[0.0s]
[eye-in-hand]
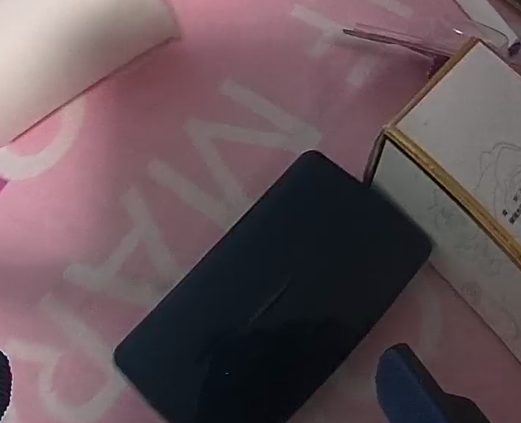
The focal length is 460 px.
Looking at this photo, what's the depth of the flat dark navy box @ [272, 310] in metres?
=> 0.132 m
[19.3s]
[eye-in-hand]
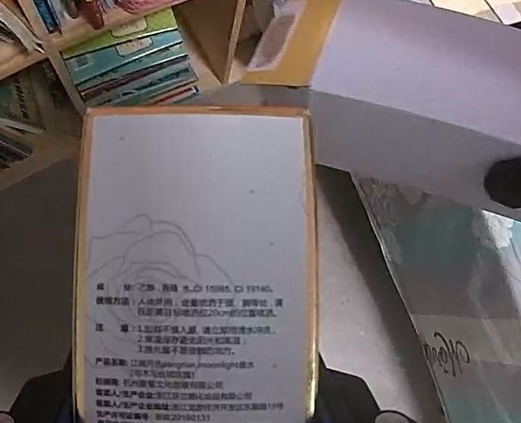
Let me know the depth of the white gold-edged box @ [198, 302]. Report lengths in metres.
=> 0.083 m
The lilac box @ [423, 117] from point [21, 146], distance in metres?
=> 0.858 m
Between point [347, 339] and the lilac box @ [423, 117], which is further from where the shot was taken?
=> Point [347, 339]
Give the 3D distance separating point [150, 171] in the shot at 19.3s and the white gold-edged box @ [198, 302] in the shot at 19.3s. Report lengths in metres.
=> 0.027 m
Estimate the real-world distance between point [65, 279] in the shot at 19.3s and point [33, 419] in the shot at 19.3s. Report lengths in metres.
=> 0.826 m
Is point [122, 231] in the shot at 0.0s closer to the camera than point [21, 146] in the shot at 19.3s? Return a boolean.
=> True
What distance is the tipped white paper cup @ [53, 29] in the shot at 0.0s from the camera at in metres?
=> 0.151 m
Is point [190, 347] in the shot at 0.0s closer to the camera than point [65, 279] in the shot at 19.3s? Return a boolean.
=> True
